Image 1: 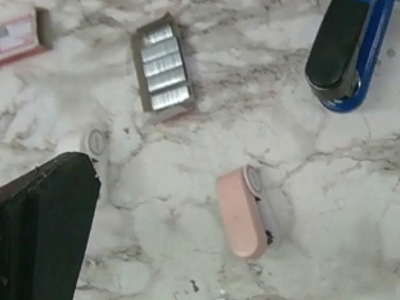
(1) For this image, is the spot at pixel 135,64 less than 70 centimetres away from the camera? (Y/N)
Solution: Y
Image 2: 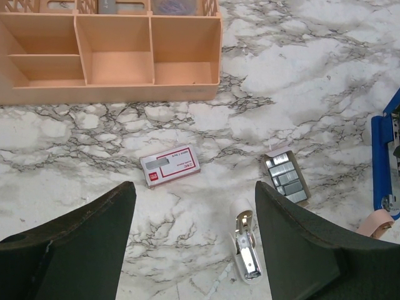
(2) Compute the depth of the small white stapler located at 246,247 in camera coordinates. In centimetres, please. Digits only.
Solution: 31.1
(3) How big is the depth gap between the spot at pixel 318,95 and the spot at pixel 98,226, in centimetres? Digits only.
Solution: 30.6
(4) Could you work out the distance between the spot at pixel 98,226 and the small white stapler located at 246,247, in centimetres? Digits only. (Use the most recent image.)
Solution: 24.7
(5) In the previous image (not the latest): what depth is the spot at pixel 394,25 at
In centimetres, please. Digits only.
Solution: 38.1
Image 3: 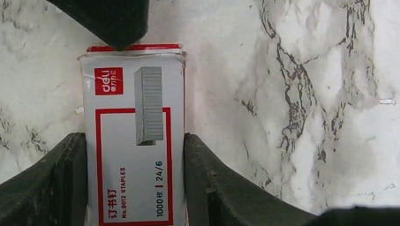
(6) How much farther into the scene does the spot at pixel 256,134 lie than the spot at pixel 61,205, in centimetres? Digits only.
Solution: 6.4
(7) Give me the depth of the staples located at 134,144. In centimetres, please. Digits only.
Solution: 13.7
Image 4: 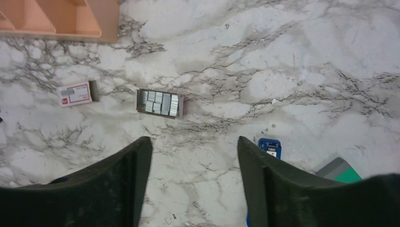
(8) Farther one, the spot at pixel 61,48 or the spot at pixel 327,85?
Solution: spot at pixel 61,48
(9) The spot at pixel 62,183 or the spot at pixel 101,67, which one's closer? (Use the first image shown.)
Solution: spot at pixel 62,183
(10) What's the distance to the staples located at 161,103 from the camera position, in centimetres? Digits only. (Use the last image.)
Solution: 33.4
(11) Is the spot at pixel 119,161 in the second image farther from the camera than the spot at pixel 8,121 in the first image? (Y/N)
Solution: N
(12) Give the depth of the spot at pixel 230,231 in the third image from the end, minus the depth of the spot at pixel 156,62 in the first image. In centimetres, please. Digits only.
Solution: -13.3
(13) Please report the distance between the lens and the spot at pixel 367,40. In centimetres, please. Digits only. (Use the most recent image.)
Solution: 27.5
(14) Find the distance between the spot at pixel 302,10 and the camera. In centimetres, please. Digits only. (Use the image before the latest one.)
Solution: 15.7
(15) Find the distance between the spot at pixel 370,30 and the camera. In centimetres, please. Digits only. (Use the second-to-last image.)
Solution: 16.2
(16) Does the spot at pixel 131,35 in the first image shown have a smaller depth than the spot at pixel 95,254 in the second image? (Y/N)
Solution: N
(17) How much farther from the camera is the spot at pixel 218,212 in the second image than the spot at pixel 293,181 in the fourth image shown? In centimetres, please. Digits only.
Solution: 27.2
